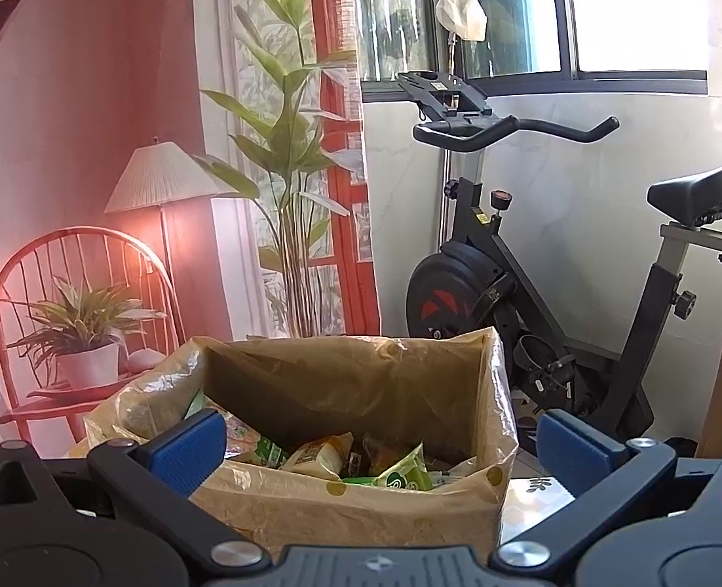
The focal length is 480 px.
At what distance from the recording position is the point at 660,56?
3.343ft

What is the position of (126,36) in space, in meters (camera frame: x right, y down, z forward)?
(-0.459, -0.496, 0.777)

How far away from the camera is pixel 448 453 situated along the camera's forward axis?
44.1cm

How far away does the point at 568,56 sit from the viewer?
1.254 metres

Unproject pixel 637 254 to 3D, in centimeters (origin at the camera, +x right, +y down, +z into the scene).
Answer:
(70.3, -9.9, 110.5)

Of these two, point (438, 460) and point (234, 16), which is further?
point (234, 16)

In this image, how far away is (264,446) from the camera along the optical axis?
41.8 centimetres

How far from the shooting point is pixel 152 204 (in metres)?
0.897

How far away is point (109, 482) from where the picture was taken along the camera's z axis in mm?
71

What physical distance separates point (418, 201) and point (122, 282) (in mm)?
1031

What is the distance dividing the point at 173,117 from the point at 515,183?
40.06 inches

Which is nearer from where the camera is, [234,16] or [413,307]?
[234,16]

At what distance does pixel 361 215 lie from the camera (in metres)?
1.167

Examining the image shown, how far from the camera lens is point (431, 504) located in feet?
0.783

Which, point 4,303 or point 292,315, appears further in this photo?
point 292,315

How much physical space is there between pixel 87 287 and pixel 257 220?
391 millimetres

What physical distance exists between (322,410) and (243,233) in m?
0.644

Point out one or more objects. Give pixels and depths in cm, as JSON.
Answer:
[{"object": "tan plastic-lined bag", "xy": [356, 385], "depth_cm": 44.9}, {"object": "exercise bike", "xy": [515, 272], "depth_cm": 115.4}, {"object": "snacks", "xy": [356, 460], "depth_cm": 43.5}]
